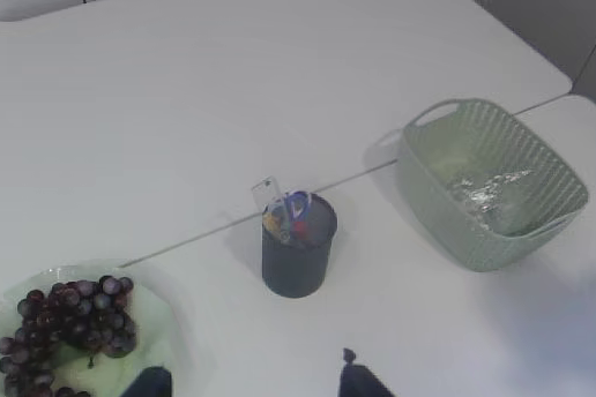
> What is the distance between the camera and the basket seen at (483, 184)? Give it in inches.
28.9
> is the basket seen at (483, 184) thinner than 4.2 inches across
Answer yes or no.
no
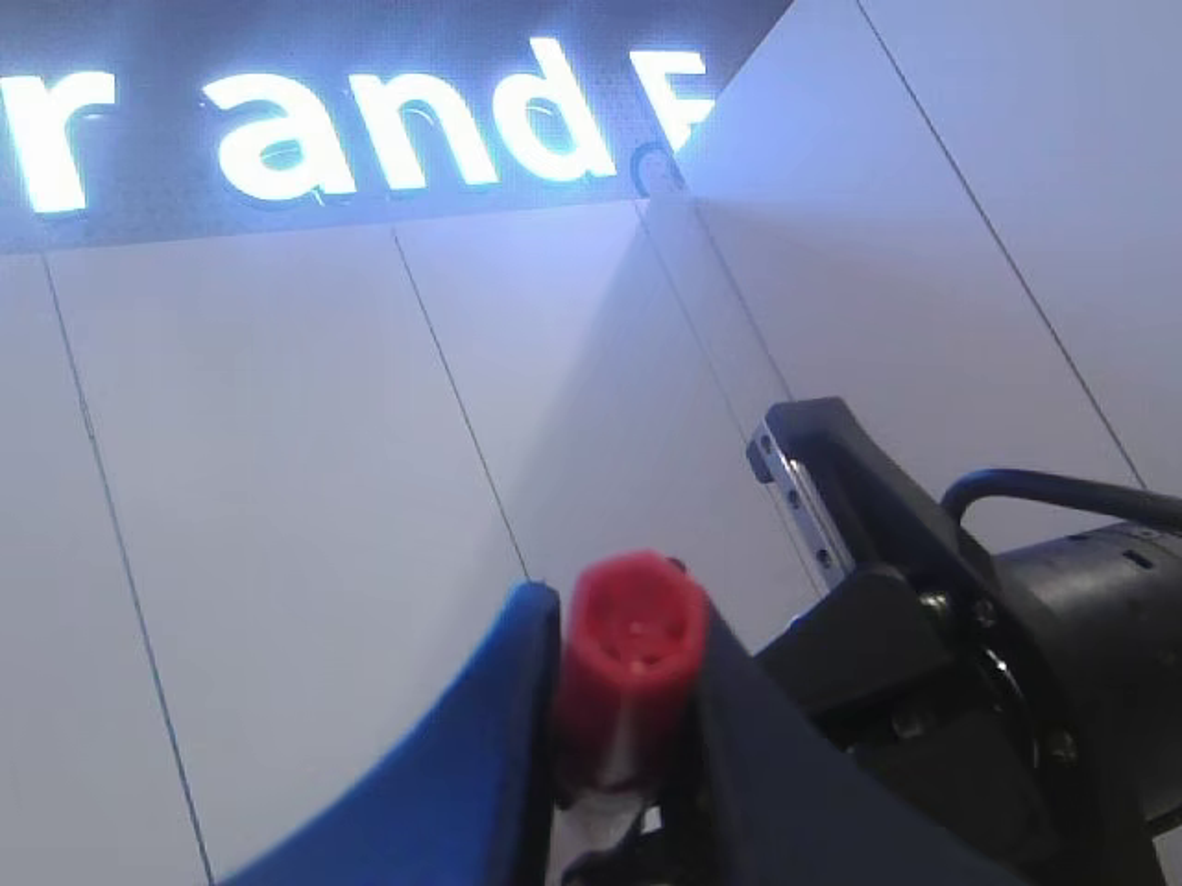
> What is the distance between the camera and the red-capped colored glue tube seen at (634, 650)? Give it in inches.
3.1
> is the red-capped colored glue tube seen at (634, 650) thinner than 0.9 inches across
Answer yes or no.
yes
